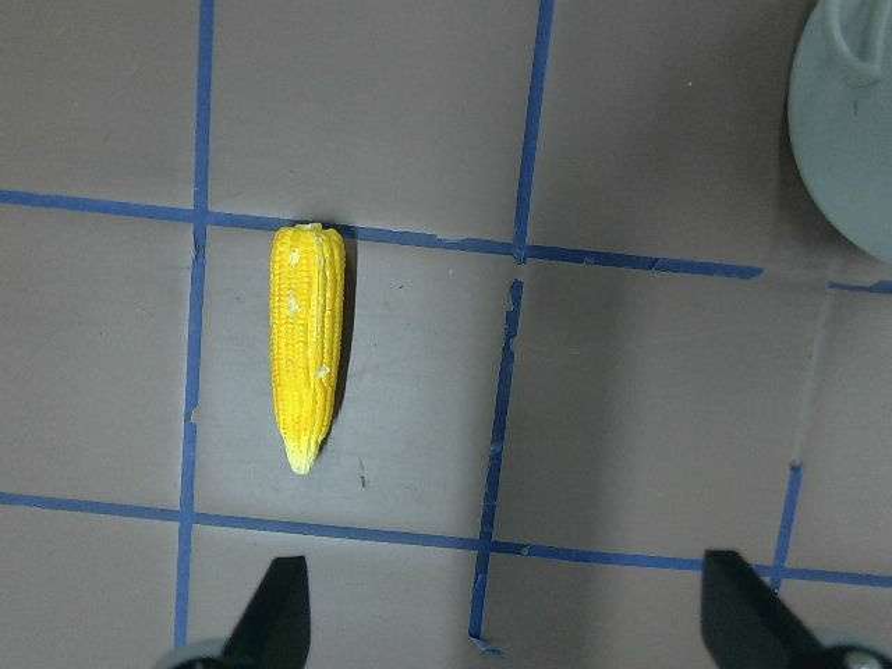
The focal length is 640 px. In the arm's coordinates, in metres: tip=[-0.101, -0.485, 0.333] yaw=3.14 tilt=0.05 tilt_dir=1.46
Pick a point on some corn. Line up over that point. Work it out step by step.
Corn: at (308, 251)
Spot straight below the gripper: (468, 343)
Offset right in the picture ≈ -0.110 m
Offset up in the picture ≈ 0.072 m
Picture right, in the arm's axes = (cos(yaw), sin(yaw)) = (cos(3.14), sin(3.14)) = (-1.000, 0.002)
Picture up, in the arm's axes = (-sin(yaw), cos(yaw)) = (-0.002, -1.000)
Move = offset right · picture right + offset up · picture up = -0.110 · (-1.000, 0.002) + 0.072 · (-0.002, -1.000) = (0.110, -0.072) m
New position = tip + move = (-0.101, -0.485) + (0.110, -0.072) = (0.009, -0.557) m
Length of the move = √(0.110² + (-0.072)²) = 0.131 m
Lined up to begin with (within 0.02 m)? 0.131 ≥ 0.02, so no
